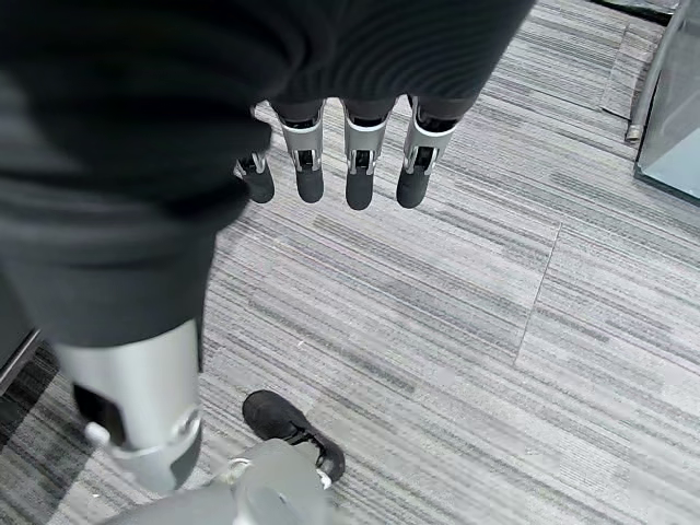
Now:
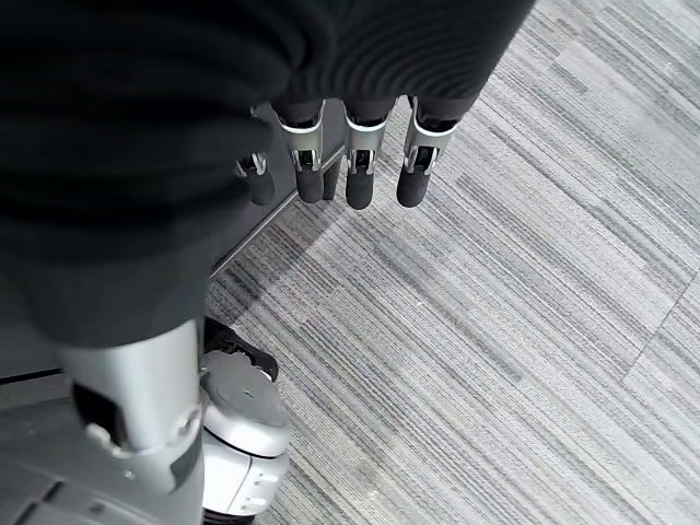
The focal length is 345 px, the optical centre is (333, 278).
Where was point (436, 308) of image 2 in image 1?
[319, 343]
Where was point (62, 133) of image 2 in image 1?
on the gripper
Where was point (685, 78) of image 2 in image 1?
[494, 83]
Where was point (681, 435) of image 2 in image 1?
[596, 403]
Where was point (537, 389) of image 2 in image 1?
[433, 396]
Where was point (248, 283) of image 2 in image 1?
hidden
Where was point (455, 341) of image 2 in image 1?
[343, 370]
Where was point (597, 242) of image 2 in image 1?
[452, 241]
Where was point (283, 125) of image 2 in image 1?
on the gripper
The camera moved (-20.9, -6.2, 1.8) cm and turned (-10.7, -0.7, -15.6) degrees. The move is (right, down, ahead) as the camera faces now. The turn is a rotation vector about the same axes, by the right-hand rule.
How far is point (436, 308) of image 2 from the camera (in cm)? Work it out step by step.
Match in image 1: (319, 343)
Lens distortion: small
With the camera's turn undone = (319, 343) rotated by (10.7, 0.7, 15.6) degrees = (315, 273)
Parallax in x = 315 − 436 = -121 px
Pixels from centre = 315 − 333 = -18 px
Depth = (focal length × move right − pixels from centre × move ahead) ÷ parallax = (345 × (-20.9) − (-18) × 1.8) ÷ (-121) = (-7210.5 − (-32.4)) ÷ (-121) = -7178.1 ÷ (-121) = 59.3 cm
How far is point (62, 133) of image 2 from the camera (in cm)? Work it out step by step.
Match in image 1: it moves with the camera, so can't triangulate
Depth ≈ 4.7 cm
